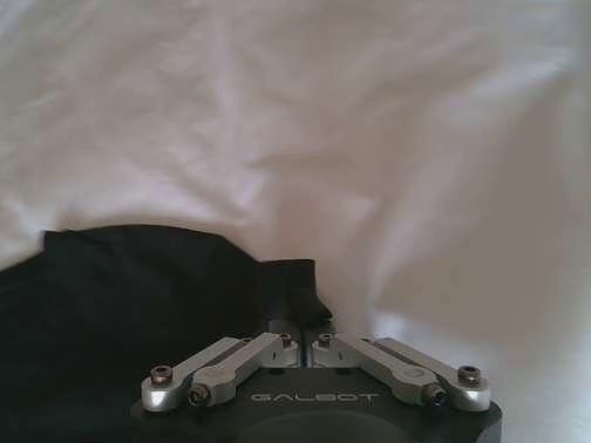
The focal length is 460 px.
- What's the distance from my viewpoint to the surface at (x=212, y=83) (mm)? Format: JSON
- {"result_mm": 454}
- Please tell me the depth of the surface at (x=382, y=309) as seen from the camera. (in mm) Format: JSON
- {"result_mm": 249}
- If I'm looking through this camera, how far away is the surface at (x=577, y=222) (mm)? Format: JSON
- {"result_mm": 229}
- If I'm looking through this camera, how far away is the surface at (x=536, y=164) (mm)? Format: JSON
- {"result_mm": 263}
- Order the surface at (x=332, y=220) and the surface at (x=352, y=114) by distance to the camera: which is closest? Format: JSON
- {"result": "surface at (x=332, y=220)"}
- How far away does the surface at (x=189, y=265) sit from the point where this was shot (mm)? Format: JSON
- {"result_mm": 335}
